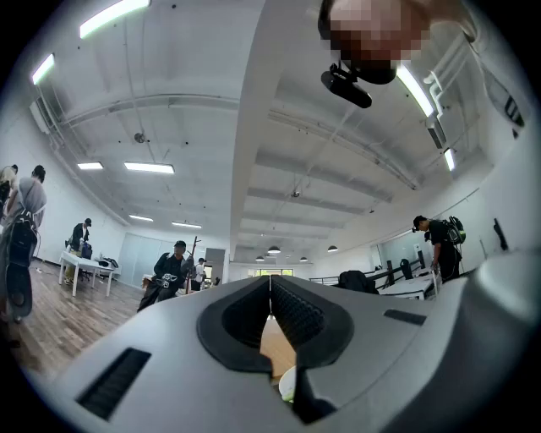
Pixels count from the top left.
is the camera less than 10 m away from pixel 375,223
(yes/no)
Yes.

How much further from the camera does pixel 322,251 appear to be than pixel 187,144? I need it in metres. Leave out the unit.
4.48

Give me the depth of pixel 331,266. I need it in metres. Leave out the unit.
5.98

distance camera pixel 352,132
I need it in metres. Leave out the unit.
1.85

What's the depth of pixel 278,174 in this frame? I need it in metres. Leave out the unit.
3.22

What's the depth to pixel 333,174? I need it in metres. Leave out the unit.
3.13

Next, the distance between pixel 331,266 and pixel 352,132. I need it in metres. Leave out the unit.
6.16

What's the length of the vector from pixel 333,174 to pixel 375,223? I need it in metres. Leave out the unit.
3.75

